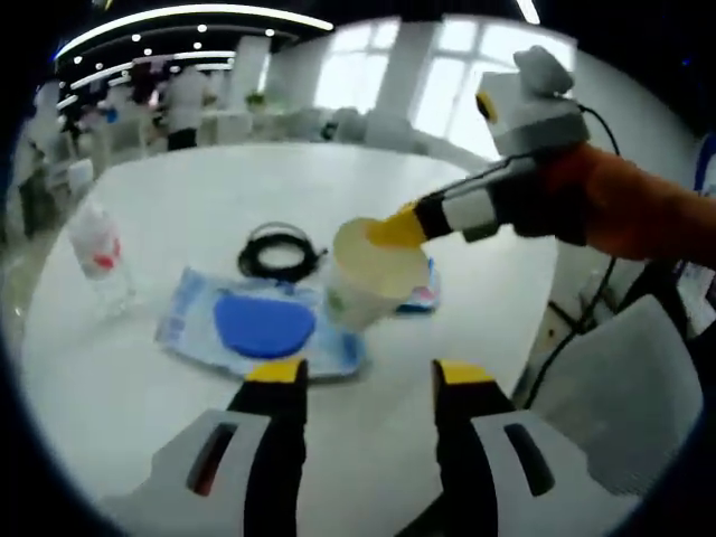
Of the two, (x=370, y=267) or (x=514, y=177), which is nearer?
(x=514, y=177)

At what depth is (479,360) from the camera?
257 mm

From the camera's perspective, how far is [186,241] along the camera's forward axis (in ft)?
0.96

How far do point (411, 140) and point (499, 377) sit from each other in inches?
70.47

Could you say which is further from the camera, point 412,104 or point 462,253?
point 412,104

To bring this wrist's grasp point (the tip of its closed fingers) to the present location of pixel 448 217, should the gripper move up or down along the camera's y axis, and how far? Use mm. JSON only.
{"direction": "up", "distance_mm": 78}

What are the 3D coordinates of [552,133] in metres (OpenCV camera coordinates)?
(0.105, -0.073, 0.089)

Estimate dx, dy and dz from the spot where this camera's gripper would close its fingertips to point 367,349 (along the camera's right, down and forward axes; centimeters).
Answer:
(0.2, 4.1, 11.6)

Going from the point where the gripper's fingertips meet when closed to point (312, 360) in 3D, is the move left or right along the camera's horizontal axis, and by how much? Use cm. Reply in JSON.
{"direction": "left", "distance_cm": 4.9}

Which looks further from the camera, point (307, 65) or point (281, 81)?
point (281, 81)

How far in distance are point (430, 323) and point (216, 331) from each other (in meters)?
0.25

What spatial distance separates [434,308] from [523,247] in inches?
21.12

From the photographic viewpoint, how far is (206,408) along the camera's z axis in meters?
0.14

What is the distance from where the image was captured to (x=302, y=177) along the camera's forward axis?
62.2 cm

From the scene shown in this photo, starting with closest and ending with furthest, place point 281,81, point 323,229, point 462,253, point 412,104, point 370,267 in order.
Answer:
point 370,267
point 323,229
point 462,253
point 412,104
point 281,81

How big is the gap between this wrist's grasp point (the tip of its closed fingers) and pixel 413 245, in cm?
8.3

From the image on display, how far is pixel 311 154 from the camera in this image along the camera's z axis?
0.89m

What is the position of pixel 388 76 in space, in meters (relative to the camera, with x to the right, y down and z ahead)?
(0.288, -2.542, 2.510)

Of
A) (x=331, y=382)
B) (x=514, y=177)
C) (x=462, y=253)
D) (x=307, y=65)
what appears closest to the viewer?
(x=514, y=177)

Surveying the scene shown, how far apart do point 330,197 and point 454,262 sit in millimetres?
316

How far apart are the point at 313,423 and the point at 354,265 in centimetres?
13.7

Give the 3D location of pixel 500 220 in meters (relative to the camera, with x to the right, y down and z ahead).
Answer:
(0.082, -0.026, 0.129)

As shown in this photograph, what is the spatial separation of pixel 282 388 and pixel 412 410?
6.36 inches

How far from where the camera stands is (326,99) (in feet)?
11.32

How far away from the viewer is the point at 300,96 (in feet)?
12.65

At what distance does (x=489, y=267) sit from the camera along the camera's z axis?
18.29 inches

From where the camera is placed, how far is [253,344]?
196 millimetres
